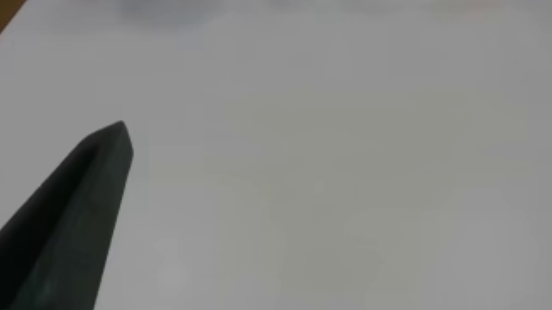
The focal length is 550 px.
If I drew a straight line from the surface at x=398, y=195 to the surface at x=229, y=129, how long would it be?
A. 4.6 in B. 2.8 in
A. 4.6 in
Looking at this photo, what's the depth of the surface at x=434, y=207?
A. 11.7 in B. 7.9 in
A. 11.7 in
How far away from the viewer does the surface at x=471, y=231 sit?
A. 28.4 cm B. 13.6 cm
A. 28.4 cm
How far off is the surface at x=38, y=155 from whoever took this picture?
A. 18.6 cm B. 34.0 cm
B. 34.0 cm
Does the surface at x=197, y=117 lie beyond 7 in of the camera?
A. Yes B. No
A. Yes
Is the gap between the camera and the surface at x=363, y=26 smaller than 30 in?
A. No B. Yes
B. Yes
